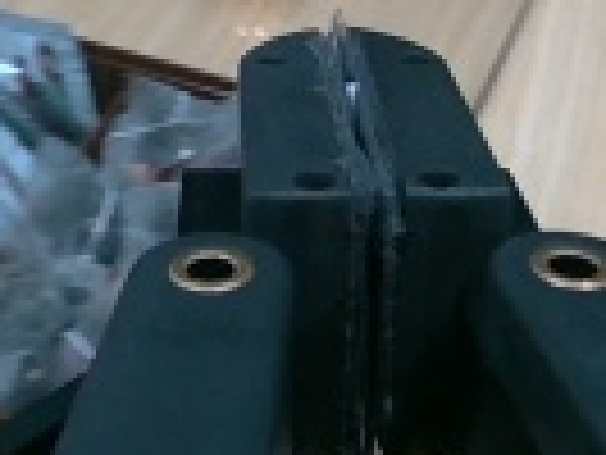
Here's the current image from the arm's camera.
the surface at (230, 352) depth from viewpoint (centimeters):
7
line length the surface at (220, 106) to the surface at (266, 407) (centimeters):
25
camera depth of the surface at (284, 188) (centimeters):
9
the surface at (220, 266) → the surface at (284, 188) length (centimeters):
1
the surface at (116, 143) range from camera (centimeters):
31
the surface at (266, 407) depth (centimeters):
6
